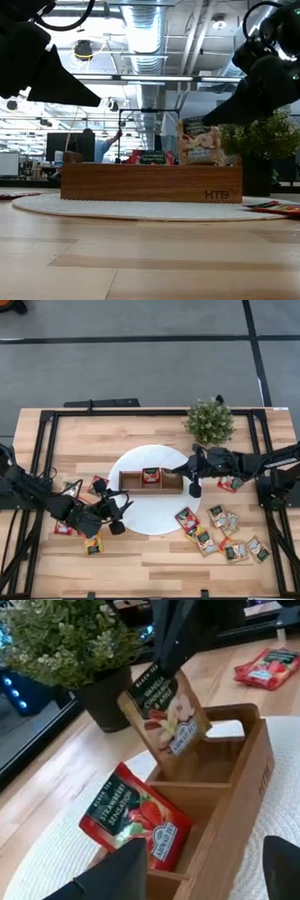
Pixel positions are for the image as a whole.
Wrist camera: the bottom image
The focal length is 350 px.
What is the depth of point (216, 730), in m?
0.40
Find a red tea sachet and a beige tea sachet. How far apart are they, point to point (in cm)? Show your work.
Red tea sachet: pixel (138, 816), depth ~ 24.8 cm
Beige tea sachet: pixel (164, 710), depth ~ 26.1 cm
Gap in the image plane ~ 8.1 cm
Depth gap = 26.1 - 24.8 = 1.3 cm
Distance = sqrt(gap in the image plane**2 + depth gap**2) = sqrt(8.1**2 + 1.3**2) = 8.2 cm
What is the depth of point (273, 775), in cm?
31.3
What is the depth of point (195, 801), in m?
0.27
